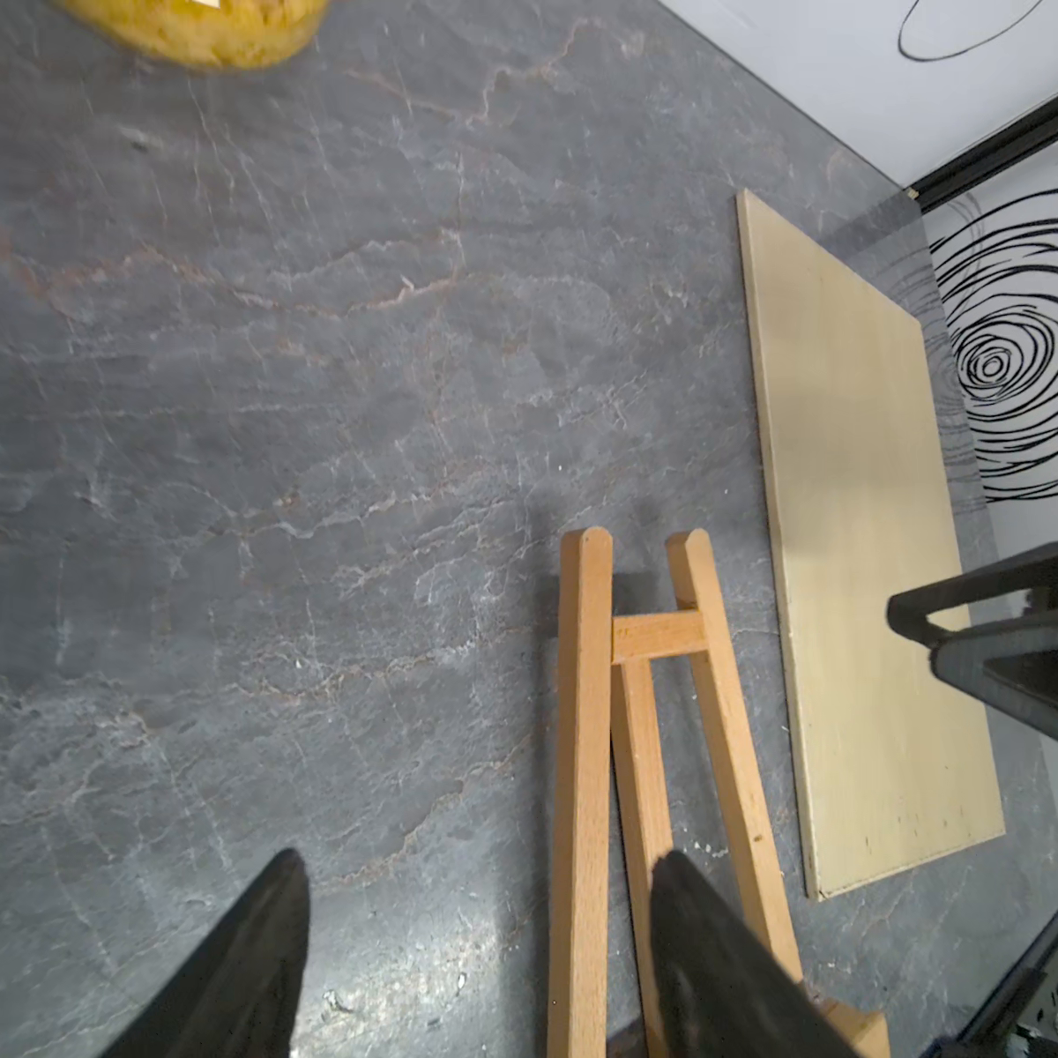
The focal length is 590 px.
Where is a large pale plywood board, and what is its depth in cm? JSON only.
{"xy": [897, 780], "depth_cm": 41.3}
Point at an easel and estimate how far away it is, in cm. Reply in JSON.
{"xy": [608, 648], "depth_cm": 24.7}
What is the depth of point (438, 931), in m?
0.217
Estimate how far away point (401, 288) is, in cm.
25.8
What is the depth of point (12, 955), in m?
0.152
